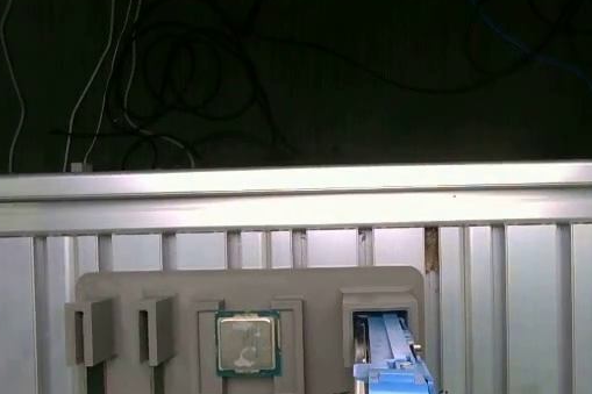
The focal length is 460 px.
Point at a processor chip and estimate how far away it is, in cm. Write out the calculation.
Position in the image: (245, 332)
Opposite edges: (248, 312), (248, 374)
Size in pixels = 374 - 312 = 62 px
Physical size: about 3.6 cm
Distance = focal length * physical size / size in pixels = 460 * 3.6 / 62 = 26.7 cm
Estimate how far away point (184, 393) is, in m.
0.271
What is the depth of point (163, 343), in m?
0.254
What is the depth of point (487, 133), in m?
1.089
